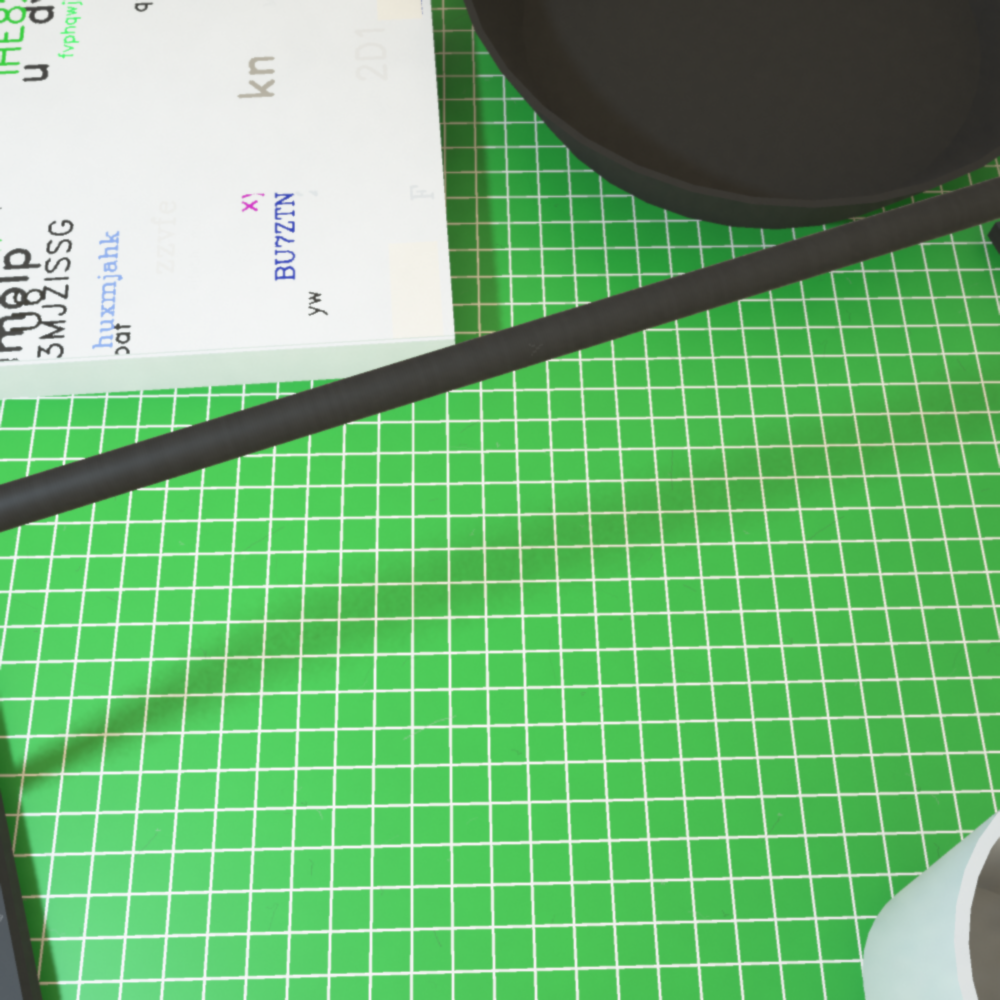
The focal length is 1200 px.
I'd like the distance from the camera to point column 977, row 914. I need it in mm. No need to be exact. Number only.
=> 352
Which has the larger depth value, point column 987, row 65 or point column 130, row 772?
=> point column 987, row 65
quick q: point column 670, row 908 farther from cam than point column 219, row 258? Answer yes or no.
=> no
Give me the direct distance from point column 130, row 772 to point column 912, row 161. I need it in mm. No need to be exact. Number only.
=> 359
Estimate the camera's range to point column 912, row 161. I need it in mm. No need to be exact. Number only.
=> 461
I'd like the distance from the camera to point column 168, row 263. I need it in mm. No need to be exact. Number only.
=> 415
